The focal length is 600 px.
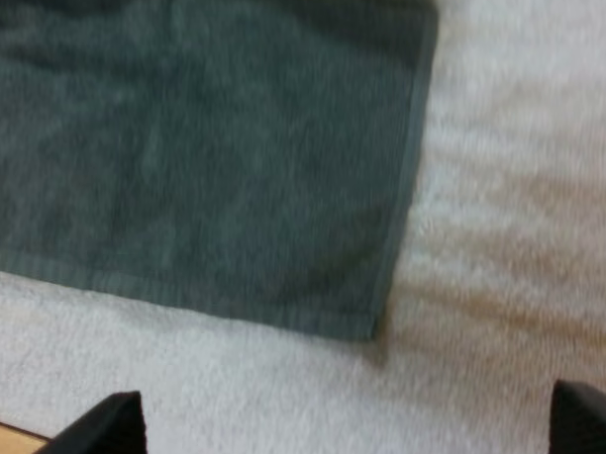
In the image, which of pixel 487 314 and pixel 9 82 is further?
pixel 9 82

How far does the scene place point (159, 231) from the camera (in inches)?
13.26

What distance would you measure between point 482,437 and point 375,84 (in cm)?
19.4

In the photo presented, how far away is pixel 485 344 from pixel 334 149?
130 millimetres

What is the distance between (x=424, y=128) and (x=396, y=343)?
117 millimetres

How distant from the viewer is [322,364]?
331 millimetres

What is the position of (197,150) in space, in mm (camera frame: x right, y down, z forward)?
(-58, -42, 336)

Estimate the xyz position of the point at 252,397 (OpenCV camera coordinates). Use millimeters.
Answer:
(-28, 95, 338)

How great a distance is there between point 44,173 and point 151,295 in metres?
0.094

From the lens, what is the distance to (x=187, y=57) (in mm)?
344

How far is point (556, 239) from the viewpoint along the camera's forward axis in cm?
30.8

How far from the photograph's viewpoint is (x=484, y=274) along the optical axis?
12.39 inches

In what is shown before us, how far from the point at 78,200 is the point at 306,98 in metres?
0.140

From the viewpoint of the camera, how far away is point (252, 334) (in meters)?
0.339

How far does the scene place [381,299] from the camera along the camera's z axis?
1.057ft

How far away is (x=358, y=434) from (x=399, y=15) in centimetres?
22.7

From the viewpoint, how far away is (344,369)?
1.077 ft

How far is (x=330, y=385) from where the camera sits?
330 mm

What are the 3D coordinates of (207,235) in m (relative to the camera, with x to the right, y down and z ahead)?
(-0.052, 0.005, 0.331)
